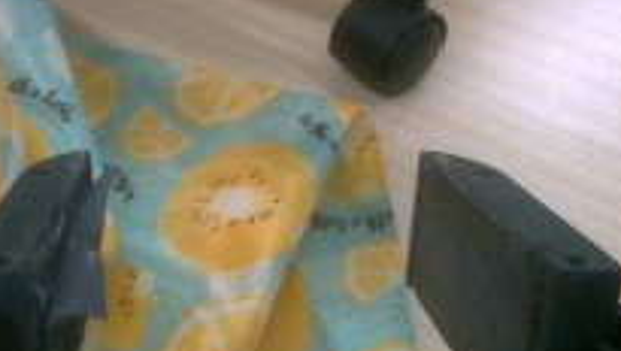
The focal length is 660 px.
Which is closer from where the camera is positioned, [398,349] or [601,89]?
[398,349]

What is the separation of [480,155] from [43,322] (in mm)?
196

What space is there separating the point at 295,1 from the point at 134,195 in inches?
5.42

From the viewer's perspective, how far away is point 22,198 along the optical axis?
8.1 cm

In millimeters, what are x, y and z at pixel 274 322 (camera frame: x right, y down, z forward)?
(-11, 40, 183)

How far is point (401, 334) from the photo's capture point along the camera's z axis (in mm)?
191

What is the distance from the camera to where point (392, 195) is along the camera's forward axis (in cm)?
23.1

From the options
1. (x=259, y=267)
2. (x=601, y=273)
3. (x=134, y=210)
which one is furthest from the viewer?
(x=134, y=210)

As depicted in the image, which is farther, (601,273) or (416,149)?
(416,149)

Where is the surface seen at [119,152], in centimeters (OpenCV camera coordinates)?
(-6.5, -0.8, 21.5)

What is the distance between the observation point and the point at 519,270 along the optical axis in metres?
0.08

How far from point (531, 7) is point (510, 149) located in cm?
8.4

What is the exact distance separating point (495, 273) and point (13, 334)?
5.7 cm

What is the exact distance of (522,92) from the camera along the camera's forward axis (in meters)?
0.26

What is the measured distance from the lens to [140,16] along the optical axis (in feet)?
0.94

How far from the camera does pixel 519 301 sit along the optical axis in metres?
0.08

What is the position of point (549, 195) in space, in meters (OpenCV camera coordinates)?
(0.077, 0.006, 0.234)

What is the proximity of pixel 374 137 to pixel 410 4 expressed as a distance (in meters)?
0.05

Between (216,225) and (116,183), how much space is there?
4.5 cm

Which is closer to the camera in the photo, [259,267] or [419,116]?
[259,267]

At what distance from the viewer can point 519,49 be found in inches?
11.02

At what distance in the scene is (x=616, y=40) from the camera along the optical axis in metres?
0.28

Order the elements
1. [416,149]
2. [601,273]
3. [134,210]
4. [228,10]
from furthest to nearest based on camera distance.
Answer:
[228,10] → [416,149] → [134,210] → [601,273]
